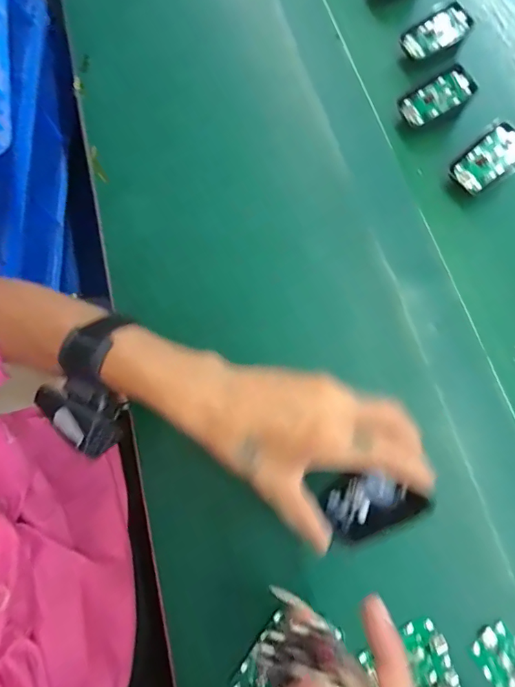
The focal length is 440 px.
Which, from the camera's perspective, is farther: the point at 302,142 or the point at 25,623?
the point at 302,142

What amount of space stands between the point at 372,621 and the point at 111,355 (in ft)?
0.71

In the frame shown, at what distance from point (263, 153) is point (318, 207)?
0.09m

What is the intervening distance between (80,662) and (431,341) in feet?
1.28

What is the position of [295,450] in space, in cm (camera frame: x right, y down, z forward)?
(2.3, 6.1, 26.6)

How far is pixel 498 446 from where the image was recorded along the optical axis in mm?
361

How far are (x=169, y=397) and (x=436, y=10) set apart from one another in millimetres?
478

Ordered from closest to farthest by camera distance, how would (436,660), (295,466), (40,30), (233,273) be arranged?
(295,466) → (436,660) → (233,273) → (40,30)

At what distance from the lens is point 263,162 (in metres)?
0.46

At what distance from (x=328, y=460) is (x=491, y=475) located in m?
0.18

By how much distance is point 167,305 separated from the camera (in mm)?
525

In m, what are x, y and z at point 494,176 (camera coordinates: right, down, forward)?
(0.219, -0.155, 0.378)

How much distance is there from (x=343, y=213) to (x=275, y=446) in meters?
0.33

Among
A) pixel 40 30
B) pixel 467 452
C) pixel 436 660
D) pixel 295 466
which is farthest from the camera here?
pixel 40 30

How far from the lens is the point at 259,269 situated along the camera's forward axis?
1.737ft

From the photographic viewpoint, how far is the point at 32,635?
388 millimetres

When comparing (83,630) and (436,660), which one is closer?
(436,660)

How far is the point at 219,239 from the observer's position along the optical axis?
501 millimetres

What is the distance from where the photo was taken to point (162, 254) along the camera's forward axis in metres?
0.49

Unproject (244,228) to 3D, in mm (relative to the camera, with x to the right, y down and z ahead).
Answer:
(-15, -137, 500)

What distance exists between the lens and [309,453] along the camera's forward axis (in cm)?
26.3

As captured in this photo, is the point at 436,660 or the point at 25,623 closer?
the point at 436,660

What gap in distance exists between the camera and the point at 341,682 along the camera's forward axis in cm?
20.5
